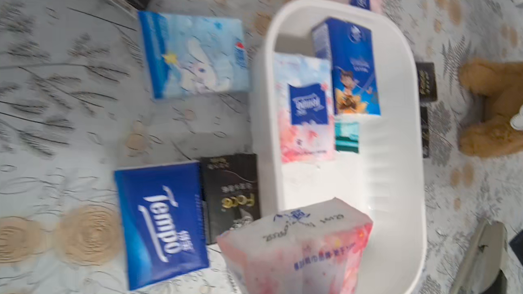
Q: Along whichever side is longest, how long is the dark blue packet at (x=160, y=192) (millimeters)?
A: about 70 mm
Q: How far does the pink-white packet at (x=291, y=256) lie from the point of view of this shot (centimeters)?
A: about 7.6 cm
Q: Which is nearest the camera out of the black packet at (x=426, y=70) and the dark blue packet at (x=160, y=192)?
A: the dark blue packet
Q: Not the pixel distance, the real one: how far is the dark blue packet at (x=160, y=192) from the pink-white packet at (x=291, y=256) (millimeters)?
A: about 134 mm
